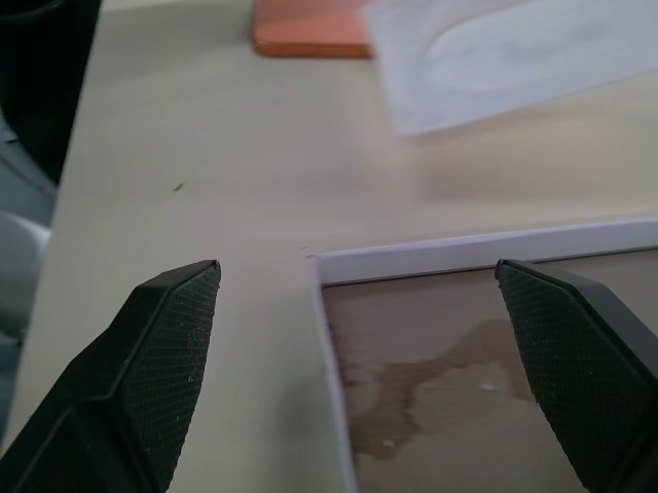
estimated depth of point column 384, row 419: 4.9 inches
more distant: point column 590, row 244 or point column 117, row 362: Point column 590, row 244
sensor-to-point column 562, row 233 distance: 6.5 inches
sensor-to-point column 166, row 465 distance: 2.6 inches
depth at point column 561, row 232: 6.5 inches
